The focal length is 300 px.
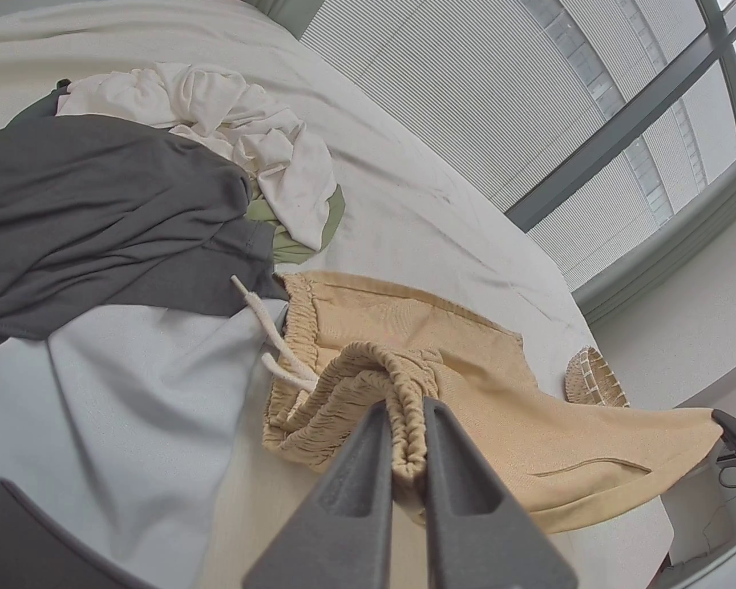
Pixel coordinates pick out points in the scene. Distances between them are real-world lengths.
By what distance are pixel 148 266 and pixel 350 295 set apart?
0.614 ft

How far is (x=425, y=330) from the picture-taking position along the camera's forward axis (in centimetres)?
36.9

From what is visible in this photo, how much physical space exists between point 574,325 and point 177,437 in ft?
3.812

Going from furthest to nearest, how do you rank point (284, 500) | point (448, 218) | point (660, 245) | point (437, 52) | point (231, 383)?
point (660, 245)
point (437, 52)
point (448, 218)
point (231, 383)
point (284, 500)

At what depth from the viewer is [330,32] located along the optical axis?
85.1 cm

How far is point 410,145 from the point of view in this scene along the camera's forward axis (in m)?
0.852

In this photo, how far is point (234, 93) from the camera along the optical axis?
0.874 ft

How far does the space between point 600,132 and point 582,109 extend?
15.9cm

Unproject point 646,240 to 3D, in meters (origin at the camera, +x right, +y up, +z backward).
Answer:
(1.645, 0.262, -1.275)

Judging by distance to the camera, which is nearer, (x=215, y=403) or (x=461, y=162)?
(x=215, y=403)

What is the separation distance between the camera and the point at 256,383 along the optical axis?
0.218 meters

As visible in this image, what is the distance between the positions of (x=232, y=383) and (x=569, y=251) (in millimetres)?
1816

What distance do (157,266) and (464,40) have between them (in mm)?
1278

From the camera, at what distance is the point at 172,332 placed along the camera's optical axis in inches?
6.76

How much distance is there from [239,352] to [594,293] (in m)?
1.967

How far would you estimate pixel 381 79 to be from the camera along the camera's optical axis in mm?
971

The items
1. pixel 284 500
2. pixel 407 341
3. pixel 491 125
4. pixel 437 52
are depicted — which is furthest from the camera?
pixel 491 125

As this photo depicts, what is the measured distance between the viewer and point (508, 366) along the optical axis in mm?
452

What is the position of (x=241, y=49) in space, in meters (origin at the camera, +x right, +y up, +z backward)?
(-0.287, 0.503, -0.473)

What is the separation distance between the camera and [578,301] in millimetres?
1567

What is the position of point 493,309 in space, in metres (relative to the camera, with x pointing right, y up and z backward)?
(0.243, -0.034, -0.546)

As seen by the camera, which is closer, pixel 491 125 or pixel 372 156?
pixel 372 156

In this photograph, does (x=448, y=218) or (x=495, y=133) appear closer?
(x=448, y=218)
